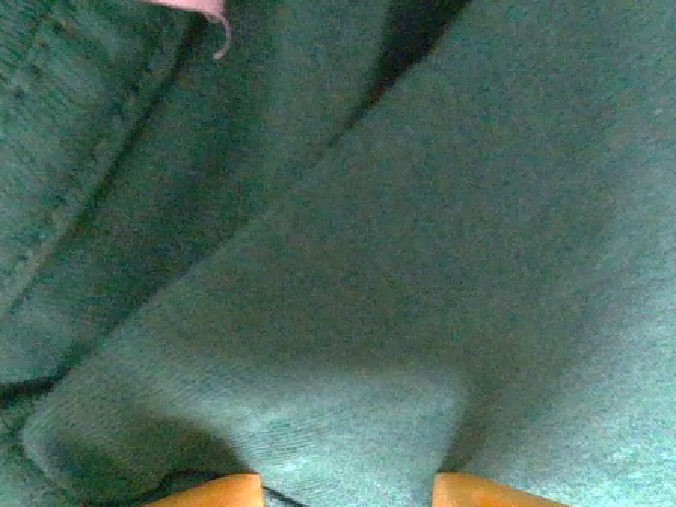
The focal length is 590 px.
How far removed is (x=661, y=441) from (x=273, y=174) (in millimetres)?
71

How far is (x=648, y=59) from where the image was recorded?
0.203 feet

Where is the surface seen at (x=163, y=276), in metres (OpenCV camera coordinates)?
(-0.021, 0.003, 0.070)

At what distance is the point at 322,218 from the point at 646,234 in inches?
1.60

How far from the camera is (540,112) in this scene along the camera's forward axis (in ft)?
0.212

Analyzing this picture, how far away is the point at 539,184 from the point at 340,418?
0.039 m

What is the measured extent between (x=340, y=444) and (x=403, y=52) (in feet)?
0.169

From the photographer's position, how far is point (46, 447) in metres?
0.075

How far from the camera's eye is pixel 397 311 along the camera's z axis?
2.78 inches

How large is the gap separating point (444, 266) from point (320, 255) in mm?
14

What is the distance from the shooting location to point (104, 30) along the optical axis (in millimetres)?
55

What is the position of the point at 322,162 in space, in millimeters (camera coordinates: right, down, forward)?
(-2, -10, 64)

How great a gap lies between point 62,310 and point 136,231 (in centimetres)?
1.4

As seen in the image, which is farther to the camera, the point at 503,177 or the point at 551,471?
the point at 551,471

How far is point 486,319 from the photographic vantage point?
0.237ft

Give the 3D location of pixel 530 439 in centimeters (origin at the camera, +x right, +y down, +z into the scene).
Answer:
(2.9, 2.8, 8.7)

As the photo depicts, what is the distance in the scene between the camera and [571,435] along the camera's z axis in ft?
0.284

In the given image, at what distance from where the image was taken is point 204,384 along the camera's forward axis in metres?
0.071

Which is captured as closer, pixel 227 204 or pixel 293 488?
pixel 227 204

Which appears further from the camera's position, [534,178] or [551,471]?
[551,471]

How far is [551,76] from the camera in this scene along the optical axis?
63 millimetres
